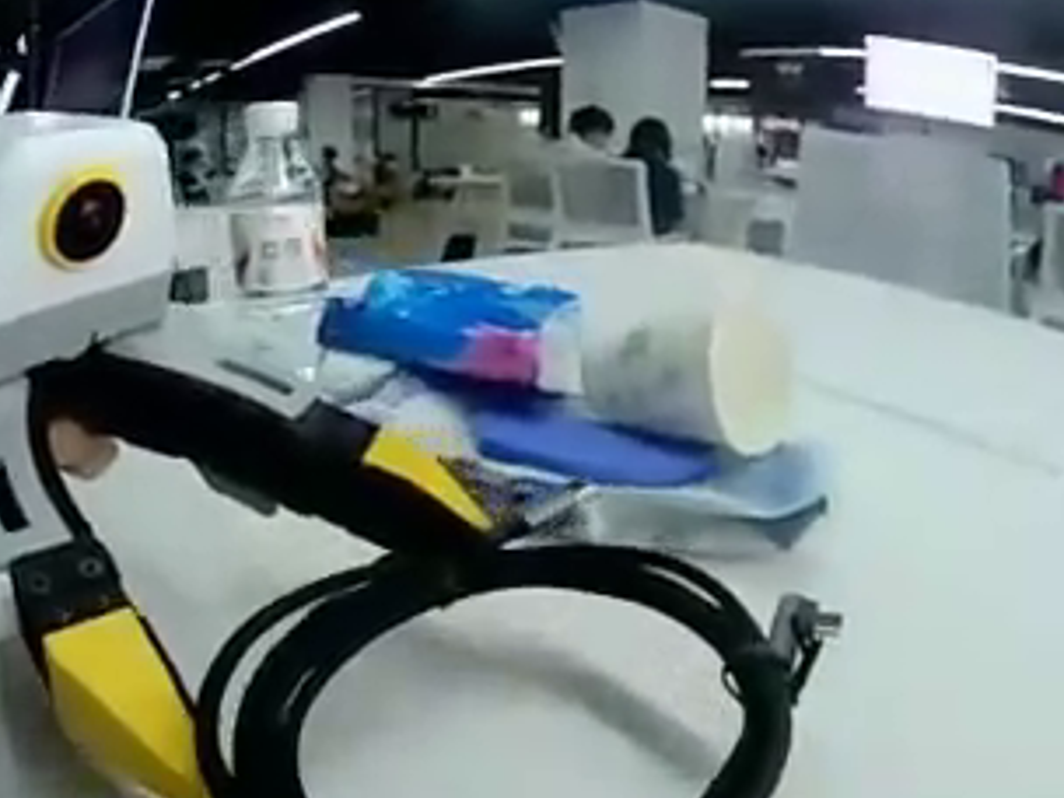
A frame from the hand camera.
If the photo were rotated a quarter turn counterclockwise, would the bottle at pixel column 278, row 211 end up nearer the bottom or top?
bottom
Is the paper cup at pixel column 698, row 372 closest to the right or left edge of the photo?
right
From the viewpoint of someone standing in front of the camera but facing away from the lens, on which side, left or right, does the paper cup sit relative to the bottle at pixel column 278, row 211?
right
